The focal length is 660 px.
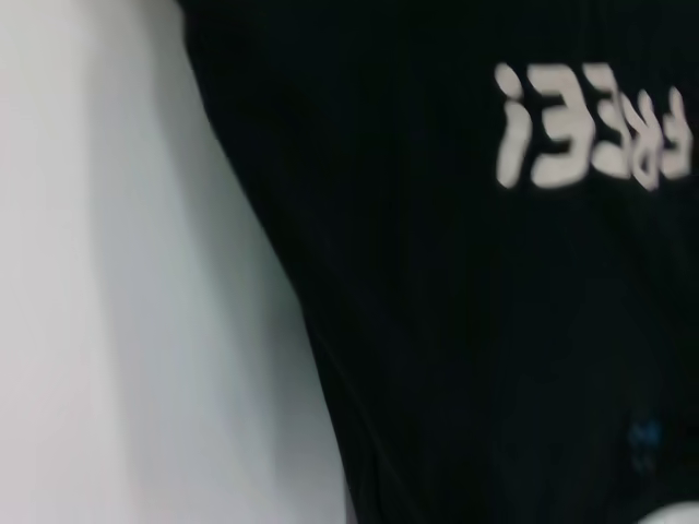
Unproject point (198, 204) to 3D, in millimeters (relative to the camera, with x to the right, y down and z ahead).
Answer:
(-41, -18, 191)

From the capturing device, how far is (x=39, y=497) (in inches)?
6.43

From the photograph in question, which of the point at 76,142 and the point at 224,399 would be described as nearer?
the point at 76,142

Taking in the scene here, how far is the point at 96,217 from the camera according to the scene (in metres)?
0.172

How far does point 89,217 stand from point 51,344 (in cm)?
3.3

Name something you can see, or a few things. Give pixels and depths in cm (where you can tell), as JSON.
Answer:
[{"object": "white table", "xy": [121, 307], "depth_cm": 17.6}, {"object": "black shirt", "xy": [459, 307]}]

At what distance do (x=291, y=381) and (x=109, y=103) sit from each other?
98mm

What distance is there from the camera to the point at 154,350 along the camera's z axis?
18.2 centimetres

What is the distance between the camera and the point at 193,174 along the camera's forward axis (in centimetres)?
18.9

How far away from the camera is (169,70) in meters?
0.185

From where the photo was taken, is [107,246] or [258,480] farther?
[258,480]

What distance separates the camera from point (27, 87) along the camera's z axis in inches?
6.37

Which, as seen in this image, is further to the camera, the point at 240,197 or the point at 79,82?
the point at 240,197

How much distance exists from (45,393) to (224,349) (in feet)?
0.165

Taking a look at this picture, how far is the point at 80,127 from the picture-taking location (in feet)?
0.555

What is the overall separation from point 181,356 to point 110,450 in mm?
30

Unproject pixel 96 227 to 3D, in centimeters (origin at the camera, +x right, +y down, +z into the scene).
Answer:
(-6.3, -1.0, 17.2)

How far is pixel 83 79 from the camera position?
0.170m
